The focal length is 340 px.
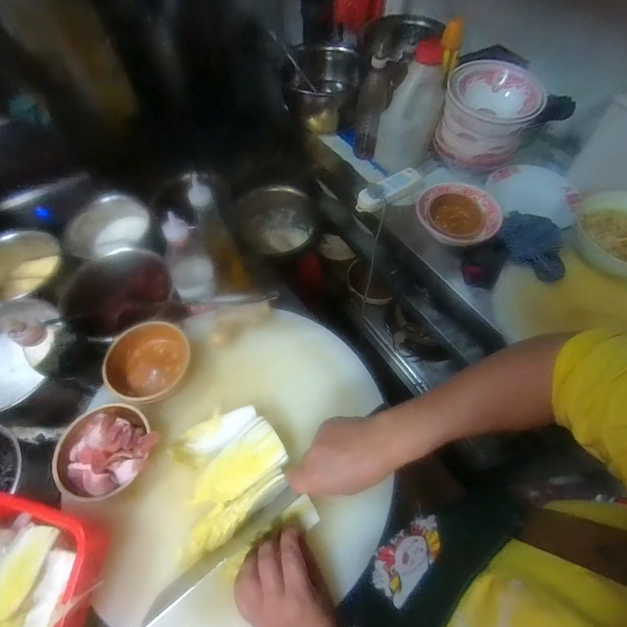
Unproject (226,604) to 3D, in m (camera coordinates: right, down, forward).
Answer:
(-0.096, 0.319, 0.370)

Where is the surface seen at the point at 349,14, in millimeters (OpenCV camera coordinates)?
(135, -1120, 1264)

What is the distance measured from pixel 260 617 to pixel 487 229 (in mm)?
740

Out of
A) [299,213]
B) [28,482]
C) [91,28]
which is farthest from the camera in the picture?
[91,28]

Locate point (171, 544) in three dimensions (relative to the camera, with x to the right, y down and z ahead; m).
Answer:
(-0.173, 0.281, 0.411)

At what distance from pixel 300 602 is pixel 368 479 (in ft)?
0.427

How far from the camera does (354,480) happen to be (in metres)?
0.333

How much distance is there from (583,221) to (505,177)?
8.44 inches

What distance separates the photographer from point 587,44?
2.470ft

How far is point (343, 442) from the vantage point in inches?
13.62

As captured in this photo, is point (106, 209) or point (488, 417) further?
point (106, 209)

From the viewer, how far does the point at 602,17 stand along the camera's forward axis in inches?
27.77

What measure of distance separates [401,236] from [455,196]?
0.145 m

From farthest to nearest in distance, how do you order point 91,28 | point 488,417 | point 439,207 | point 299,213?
point 91,28, point 299,213, point 439,207, point 488,417

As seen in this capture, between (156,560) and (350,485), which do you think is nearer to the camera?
(350,485)

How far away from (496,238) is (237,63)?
4.987ft

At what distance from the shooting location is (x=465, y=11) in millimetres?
1009

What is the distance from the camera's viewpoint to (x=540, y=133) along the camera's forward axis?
36.04 inches

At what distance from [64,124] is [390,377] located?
173.0 centimetres

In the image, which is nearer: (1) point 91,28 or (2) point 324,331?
(2) point 324,331

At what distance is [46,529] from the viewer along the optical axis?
35.3cm

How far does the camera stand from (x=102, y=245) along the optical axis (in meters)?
0.674

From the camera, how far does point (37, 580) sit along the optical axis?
12.99 inches
